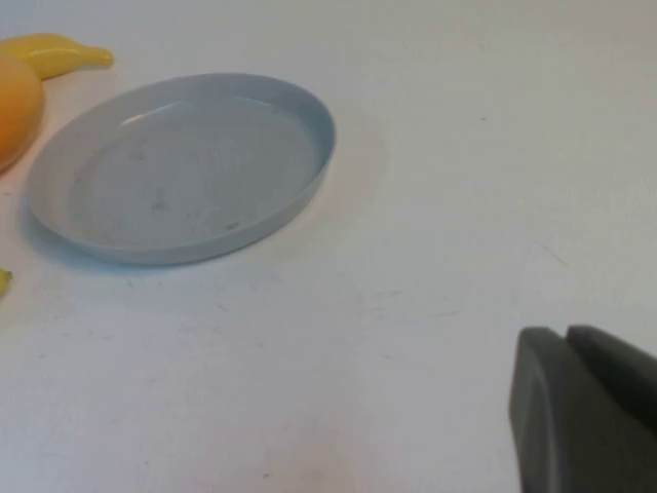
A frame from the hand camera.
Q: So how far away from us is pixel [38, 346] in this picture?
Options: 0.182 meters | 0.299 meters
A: 0.299 meters
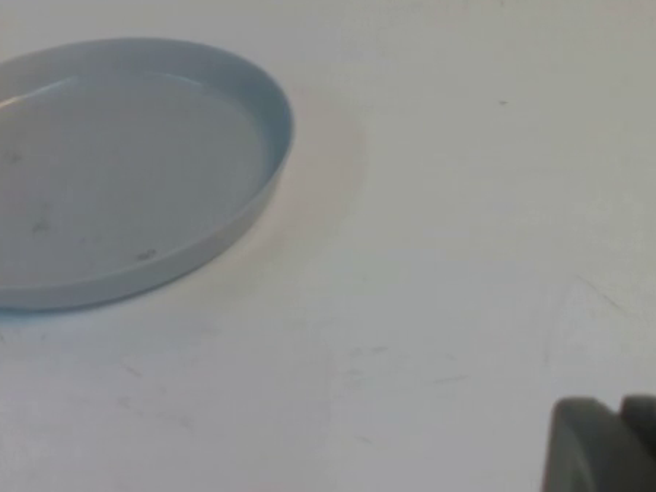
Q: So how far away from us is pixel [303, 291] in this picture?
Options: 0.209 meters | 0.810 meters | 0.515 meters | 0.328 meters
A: 0.328 meters
